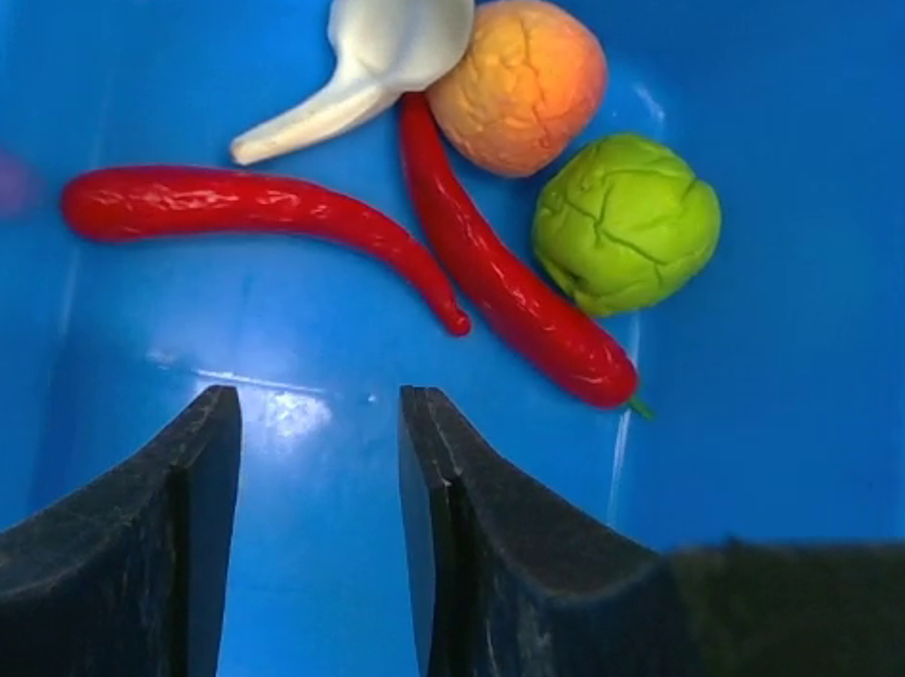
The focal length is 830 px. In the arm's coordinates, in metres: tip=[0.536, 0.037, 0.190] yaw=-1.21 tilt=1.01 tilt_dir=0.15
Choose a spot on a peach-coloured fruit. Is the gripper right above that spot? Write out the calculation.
Peach-coloured fruit: pixel (512, 100)
Where the gripper would land: (191, 390)
Gap right in the image ≈ 0.104 m
Gap up in the image ≈ 0.103 m
Image right, in the arm's axes = (cos(yaw), sin(yaw)) = (cos(-1.21), sin(-1.21)) = (0.353, -0.936)
Image up, in the arm's axes = (-sin(yaw), cos(yaw)) = (0.936, 0.353)
Move = gap right × image right + gap up × image up = 0.104 × (0.353, -0.936) + 0.103 × (0.936, 0.353) = (0.133, -0.061) m
Target = tip + move = (0.536, 0.037) + (0.133, -0.061) = (0.669, -0.024) m
Length of the move = √(0.133² + (-0.061)²) = 0.146 m
Lined up (within 0.02 m)? 0.146 ≥ 0.02, so no
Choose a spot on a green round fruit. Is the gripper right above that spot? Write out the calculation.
Green round fruit: pixel (625, 220)
Where the gripper would land: (191, 390)
Gap right in the image ≈ 0.146 m
Gap up in the image ≈ 0.061 m
Image right, in the arm's axes = (cos(yaw), sin(yaw)) = (cos(-1.21), sin(-1.21)) = (0.353, -0.936)
Image up, in the arm's axes = (-sin(yaw), cos(yaw)) = (0.936, 0.353)
Move = gap right × image right + gap up × image up = 0.146 × (0.353, -0.936) + 0.061 × (0.936, 0.353) = (0.109, -0.115) m
Target = tip + move = (0.536, 0.037) + (0.109, -0.115) = (0.645, -0.078) m
Length of the move = √(0.109² + (-0.115)²) = 0.158 m
Lined up (within 0.02 m)? 0.158 ≥ 0.02, so no
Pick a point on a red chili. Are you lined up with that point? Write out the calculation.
Red chili: pixel (529, 315)
Where the gripper would land: (191, 390)
Gap right in the image ≈ 0.125 m
Gap up in the image ≈ 0.029 m
Image right, in the arm's axes = (cos(yaw), sin(yaw)) = (cos(-1.21), sin(-1.21)) = (0.353, -0.936)
Image up, in the arm's axes = (-sin(yaw), cos(yaw)) = (0.936, 0.353)
Move = gap right × image right + gap up × image up = 0.125 × (0.353, -0.936) + 0.029 × (0.936, 0.353) = (0.071, -0.107) m
Target = tip + move = (0.536, 0.037) + (0.071, -0.107) = (0.607, -0.070) m
Length of the move = √(0.071² + (-0.107)²) = 0.128 m
Lined up (within 0.02 m)? 0.128 ≥ 0.02, so no
